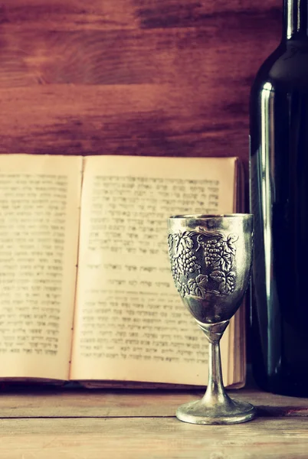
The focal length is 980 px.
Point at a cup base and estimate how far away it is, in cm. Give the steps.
Pixel: (216, 412)
Opposite edges: (176, 413), (256, 412)
Size in pixels = √((256 - 176)² + (413 - 412)²) = 80 px
Actual size ≈ 5.1 cm
Depth = focal length × actual size / size in pixels = 980 × 5.1 / 80 = 62.5 cm
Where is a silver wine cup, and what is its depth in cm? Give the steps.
Pixel: (212, 297)
Opposite edges: (209, 215), (217, 423)
Size in pixels = √((217 - 209)² + (423 - 215)²) = 208 px
Actual size ≈ 13.5 cm
Depth = focal length × actual size / size in pixels = 980 × 13.5 / 208 = 63.6 cm
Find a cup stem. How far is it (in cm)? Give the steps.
Pixel: (214, 366)
Opposite edges: (214, 323), (216, 405)
Size in pixels = √((216 - 214)² + (405 - 323)²) = 82 px
Actual size ≈ 5.4 cm
Depth = focal length × actual size / size in pixels = 980 × 5.4 / 82 = 64.5 cm
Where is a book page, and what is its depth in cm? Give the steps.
Pixel: (141, 268)
Opposite edges: (127, 379), (153, 157)
Size in pixels = √((153 - 127)² + (379 - 157)²) = 224 px
Actual size ≈ 16.5 cm
Depth = focal length × actual size / size in pixels = 980 × 16.5 / 224 = 72.2 cm
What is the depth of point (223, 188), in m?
0.73
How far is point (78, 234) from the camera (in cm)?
72.8
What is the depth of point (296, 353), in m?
0.68
